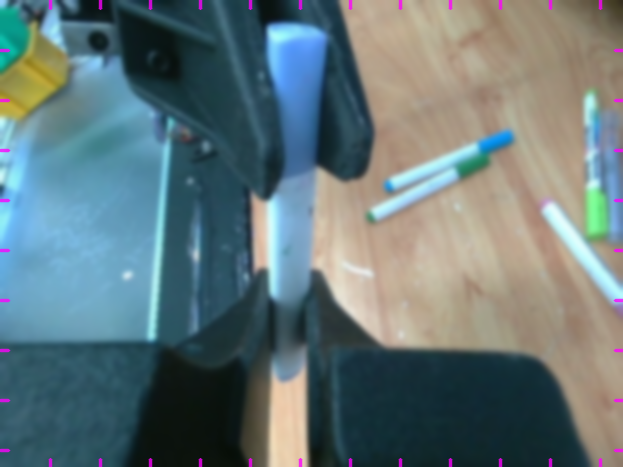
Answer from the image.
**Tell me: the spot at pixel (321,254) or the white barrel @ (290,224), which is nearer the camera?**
The white barrel @ (290,224)

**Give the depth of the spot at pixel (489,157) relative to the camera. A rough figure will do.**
350 mm

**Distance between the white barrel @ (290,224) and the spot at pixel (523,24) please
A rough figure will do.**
436 mm

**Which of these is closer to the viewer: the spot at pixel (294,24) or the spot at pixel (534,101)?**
The spot at pixel (294,24)

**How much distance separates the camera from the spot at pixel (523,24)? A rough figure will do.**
397 mm

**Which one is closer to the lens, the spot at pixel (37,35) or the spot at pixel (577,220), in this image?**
The spot at pixel (577,220)

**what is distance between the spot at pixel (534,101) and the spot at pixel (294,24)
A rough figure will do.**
361 mm

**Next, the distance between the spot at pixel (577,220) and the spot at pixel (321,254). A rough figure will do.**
219 mm

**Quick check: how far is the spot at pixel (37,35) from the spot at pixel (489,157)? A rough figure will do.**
863 mm

